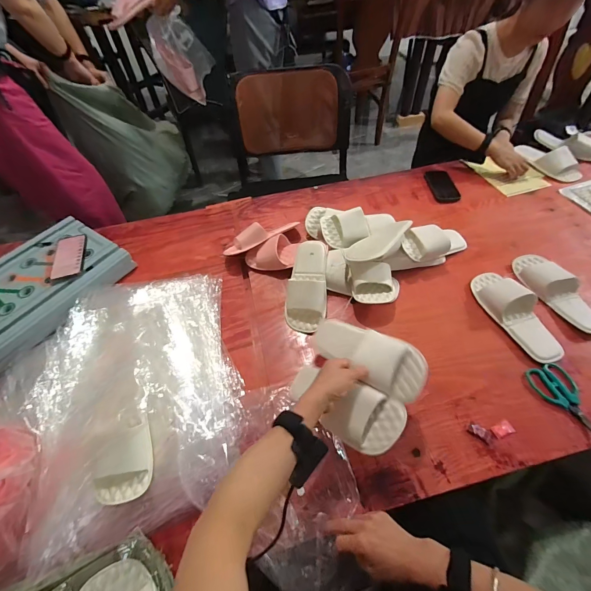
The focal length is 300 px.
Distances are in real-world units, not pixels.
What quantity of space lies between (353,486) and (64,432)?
1.703 ft

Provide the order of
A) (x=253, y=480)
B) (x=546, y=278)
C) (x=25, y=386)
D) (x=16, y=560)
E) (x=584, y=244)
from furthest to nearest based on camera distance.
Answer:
(x=584, y=244), (x=546, y=278), (x=25, y=386), (x=16, y=560), (x=253, y=480)

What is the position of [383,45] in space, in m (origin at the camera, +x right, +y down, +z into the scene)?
(0.457, -1.294, 1.556)

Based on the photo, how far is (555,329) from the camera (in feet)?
2.120

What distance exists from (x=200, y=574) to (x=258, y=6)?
1564 mm

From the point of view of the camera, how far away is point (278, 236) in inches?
31.03

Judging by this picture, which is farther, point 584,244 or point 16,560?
point 584,244

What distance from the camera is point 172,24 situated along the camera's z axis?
3.691 feet

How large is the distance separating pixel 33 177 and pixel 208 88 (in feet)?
2.833

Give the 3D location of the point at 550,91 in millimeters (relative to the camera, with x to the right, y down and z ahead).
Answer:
(957, -766, 1128)

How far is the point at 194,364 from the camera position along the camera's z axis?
0.629m

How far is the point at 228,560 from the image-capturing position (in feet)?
0.897

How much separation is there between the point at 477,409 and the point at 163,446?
59.1 centimetres

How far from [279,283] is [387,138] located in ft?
5.214

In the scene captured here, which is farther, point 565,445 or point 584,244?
point 584,244

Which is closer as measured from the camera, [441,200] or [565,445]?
[565,445]

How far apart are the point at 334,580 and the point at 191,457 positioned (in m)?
0.282

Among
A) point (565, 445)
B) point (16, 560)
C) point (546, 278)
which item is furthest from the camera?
point (546, 278)

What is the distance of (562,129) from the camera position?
3.750 feet

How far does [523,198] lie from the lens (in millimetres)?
875

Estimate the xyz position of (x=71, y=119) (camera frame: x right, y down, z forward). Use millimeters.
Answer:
(-851, -670, 1141)

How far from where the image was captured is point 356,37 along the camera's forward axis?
1468mm

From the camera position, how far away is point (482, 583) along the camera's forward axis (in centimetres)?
33.6
